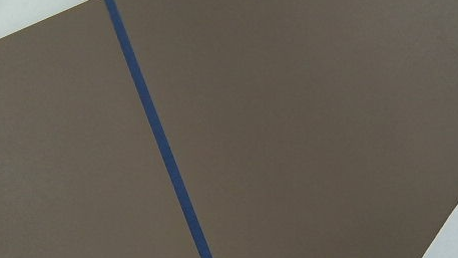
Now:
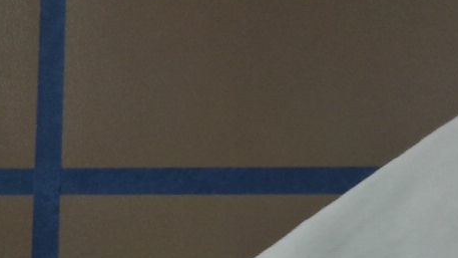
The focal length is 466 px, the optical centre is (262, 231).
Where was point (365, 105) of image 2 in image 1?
out of view
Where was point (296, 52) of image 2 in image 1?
out of view
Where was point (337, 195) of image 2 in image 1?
out of view
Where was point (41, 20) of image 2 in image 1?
out of view
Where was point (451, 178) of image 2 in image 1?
out of view
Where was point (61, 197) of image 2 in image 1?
out of view
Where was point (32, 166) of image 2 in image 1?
out of view
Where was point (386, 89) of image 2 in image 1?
out of view
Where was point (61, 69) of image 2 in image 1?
out of view
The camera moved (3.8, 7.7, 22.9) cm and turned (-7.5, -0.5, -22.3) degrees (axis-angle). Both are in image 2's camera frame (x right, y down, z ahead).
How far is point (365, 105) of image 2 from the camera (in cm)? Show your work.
Match in image 1: out of view, so can't triangulate
Estimated depth ≈ 16.9 cm
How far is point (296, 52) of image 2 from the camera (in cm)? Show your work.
Match in image 1: out of view, so can't triangulate
Estimated depth ≈ 17.2 cm
